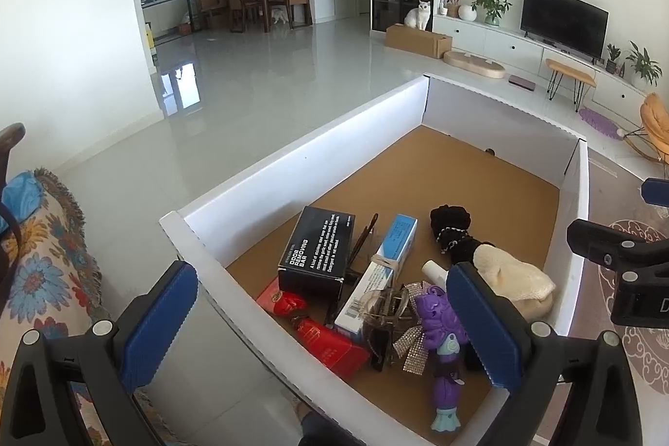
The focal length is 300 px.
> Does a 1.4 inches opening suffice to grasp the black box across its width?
No
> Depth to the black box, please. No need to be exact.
~11 inches
